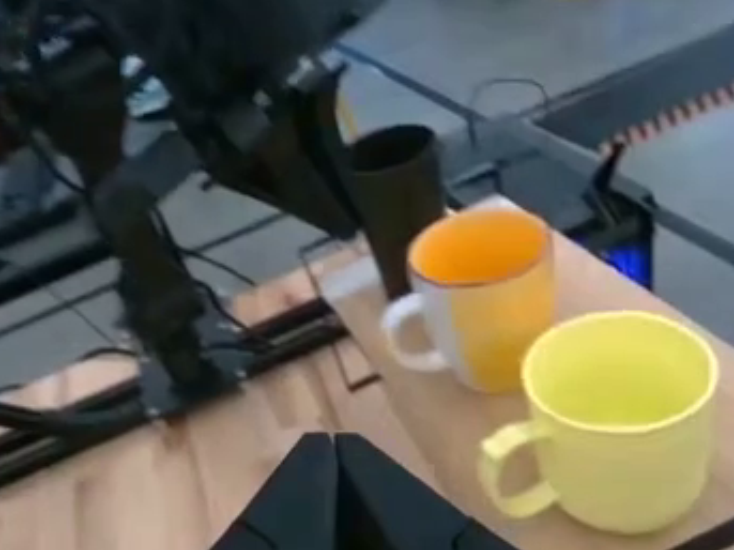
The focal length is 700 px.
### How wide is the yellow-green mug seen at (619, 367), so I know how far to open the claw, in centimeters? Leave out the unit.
8.3

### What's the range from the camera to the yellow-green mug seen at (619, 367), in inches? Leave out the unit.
14.7

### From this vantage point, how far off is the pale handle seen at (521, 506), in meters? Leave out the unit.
0.386

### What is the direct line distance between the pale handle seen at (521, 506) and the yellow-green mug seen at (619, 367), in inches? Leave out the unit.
3.7

